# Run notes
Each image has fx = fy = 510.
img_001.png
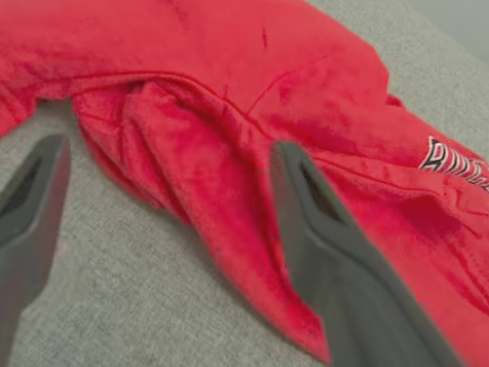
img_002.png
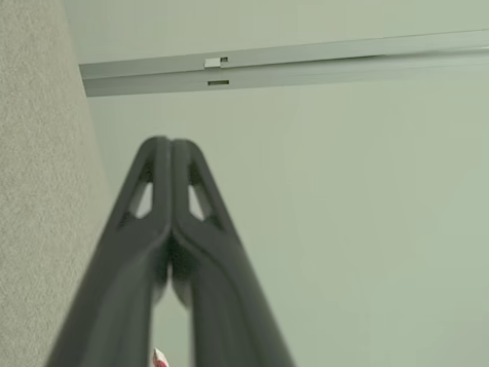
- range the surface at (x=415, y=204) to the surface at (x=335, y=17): 40.4 cm
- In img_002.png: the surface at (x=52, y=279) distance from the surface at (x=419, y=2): 60.9 cm
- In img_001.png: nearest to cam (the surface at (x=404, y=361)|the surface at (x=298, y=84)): the surface at (x=404, y=361)
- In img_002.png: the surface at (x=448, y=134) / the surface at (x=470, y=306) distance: 45.2 cm
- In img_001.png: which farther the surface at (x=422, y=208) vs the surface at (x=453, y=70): the surface at (x=453, y=70)
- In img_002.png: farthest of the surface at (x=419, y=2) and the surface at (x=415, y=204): the surface at (x=415, y=204)
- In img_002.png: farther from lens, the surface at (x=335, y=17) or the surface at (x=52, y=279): the surface at (x=335, y=17)
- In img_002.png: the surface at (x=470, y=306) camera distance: 115.2 cm
